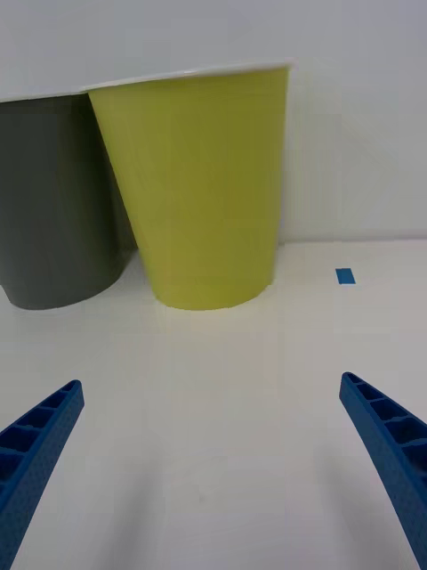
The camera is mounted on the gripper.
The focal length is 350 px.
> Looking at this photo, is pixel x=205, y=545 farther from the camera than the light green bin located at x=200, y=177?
no
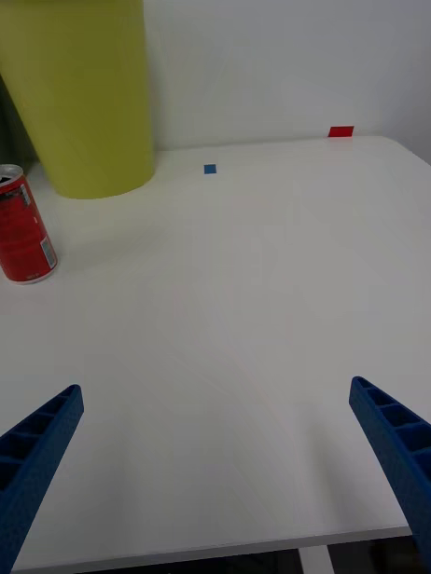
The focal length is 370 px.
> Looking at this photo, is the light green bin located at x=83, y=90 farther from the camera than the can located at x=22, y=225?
yes
